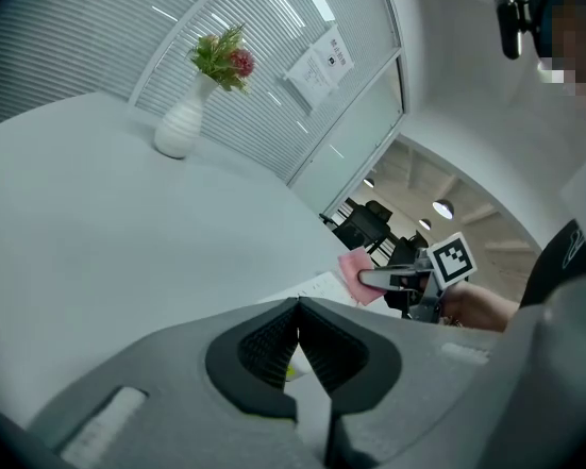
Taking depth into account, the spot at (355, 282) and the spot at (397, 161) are five hundred six centimetres apart.
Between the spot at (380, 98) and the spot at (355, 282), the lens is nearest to the spot at (355, 282).
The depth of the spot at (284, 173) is one hundred nineteen centimetres.
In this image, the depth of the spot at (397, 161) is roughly three hundred eighty-two centimetres.
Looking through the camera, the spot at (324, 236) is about sixty centimetres away.
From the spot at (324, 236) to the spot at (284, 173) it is seventy-eight centimetres.
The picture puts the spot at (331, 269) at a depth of thirty-nine centimetres.
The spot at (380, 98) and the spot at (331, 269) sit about one hundred eighty-nine centimetres from each other.
